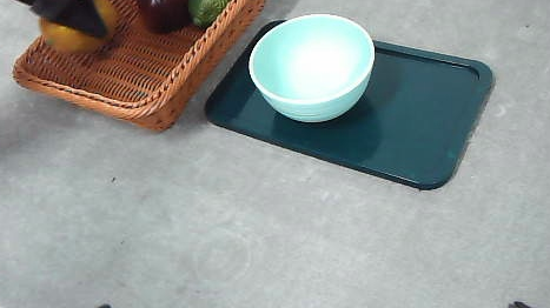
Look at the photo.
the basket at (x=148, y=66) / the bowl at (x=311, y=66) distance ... 19.5 centimetres
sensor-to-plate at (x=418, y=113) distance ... 51.9 centimetres
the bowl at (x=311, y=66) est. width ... 12.1 centimetres
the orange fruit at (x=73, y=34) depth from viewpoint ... 56.4 centimetres
